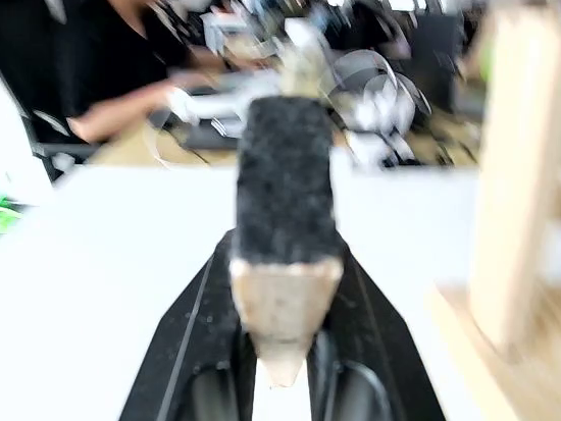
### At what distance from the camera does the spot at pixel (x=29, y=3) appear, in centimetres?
In this image, the depth of the spot at pixel (x=29, y=3) is roughly 88.4 centimetres.

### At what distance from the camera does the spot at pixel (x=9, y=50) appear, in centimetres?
In this image, the depth of the spot at pixel (x=9, y=50) is roughly 86.3 centimetres.

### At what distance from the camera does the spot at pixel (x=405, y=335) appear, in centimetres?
In this image, the depth of the spot at pixel (x=405, y=335) is roughly 5.7 centimetres.

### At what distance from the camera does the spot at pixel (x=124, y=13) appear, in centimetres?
In this image, the depth of the spot at pixel (x=124, y=13) is roughly 91.3 centimetres.

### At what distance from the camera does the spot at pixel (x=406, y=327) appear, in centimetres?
In this image, the depth of the spot at pixel (x=406, y=327) is roughly 5.9 centimetres.

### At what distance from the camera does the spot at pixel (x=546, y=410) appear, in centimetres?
In this image, the depth of the spot at pixel (x=546, y=410) is roughly 19.3 centimetres.

